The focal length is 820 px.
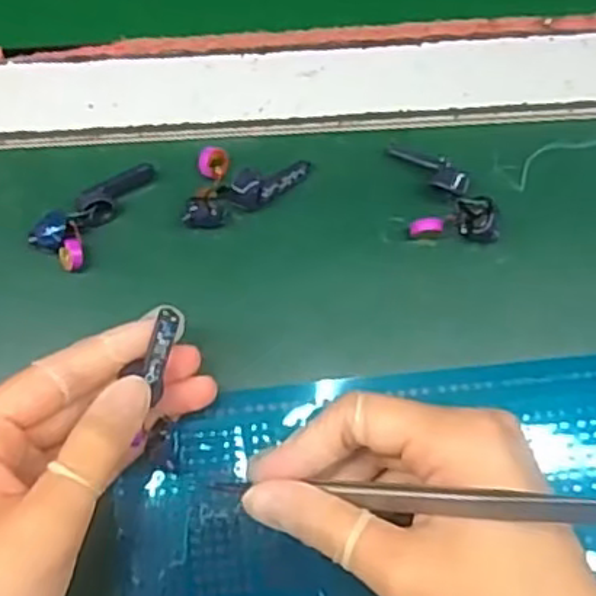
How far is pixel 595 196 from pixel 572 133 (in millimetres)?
29

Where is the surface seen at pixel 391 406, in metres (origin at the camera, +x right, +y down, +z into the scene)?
(0.029, 0.033, 0.259)

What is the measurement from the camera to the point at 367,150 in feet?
1.103

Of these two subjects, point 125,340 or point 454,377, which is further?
point 454,377

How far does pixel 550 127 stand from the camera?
0.345 m

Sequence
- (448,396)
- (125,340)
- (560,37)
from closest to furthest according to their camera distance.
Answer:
(125,340), (448,396), (560,37)

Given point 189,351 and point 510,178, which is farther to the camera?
point 510,178

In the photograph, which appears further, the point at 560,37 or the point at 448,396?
the point at 560,37

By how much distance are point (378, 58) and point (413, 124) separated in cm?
3.2

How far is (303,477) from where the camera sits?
26.7 centimetres

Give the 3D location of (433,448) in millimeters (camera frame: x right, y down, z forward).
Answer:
(40, 45, 251)

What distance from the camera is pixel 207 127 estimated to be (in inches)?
13.16

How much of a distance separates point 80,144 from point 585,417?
8.84 inches

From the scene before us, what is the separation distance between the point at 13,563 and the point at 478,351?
0.603 feet

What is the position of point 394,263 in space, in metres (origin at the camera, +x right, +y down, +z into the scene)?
(0.038, -0.014, 0.326)

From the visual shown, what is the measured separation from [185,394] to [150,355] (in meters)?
0.021

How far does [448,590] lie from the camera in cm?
24.0

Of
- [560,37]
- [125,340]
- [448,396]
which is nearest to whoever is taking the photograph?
[125,340]

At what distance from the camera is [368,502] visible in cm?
26.1

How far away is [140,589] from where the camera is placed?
28.7cm

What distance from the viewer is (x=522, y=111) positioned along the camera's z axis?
348 millimetres

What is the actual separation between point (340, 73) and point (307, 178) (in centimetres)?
4.9

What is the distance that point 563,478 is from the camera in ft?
1.011
